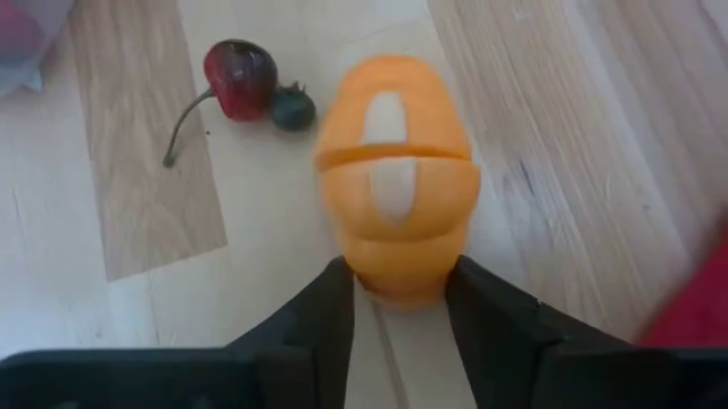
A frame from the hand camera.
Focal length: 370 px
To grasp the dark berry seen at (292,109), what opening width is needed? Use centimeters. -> It's about 1.3cm across.
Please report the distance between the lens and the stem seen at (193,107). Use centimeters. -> The camera is 12.2cm from the stem seen at (193,107).
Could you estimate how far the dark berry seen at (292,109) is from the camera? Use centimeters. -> Close to 10.9cm.
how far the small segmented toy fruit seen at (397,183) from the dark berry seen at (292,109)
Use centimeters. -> Looks like 4.6cm.
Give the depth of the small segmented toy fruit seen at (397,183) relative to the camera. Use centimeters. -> Close to 8.0cm.
